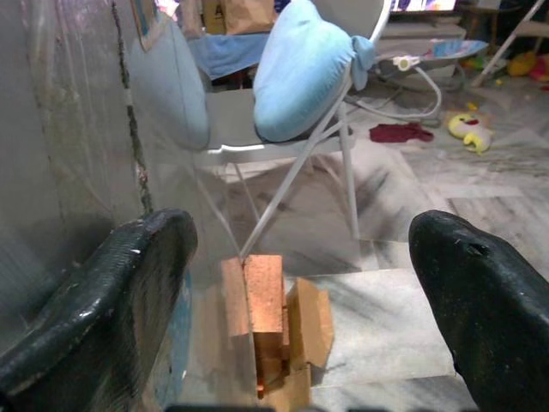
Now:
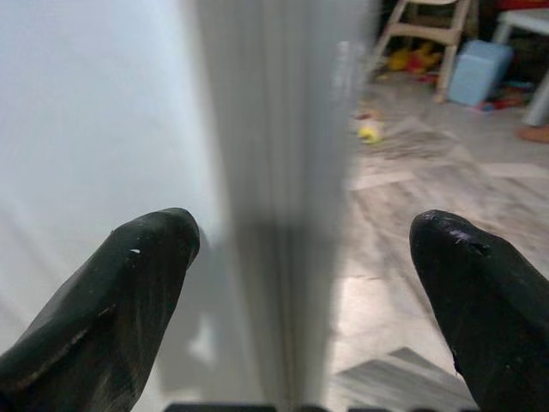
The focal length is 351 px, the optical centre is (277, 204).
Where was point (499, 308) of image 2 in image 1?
on the gripper
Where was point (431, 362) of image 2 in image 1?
hidden
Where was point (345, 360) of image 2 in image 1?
[417, 367]
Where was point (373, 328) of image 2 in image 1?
hidden
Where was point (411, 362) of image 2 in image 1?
hidden
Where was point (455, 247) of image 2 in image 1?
on the gripper
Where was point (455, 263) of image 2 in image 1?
on the gripper
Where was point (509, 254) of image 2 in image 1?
on the gripper
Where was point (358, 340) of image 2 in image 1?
[434, 350]
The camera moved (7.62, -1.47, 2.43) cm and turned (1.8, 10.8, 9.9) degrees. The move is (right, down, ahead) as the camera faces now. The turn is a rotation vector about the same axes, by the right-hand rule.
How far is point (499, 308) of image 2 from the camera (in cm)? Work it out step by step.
Match in image 1: it moves with the camera, so can't triangulate
Depth by eye ≈ 6.5 cm
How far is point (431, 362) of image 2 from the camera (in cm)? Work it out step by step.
Match in image 1: hidden, so can't triangulate
Depth by eye ≈ 88.1 cm
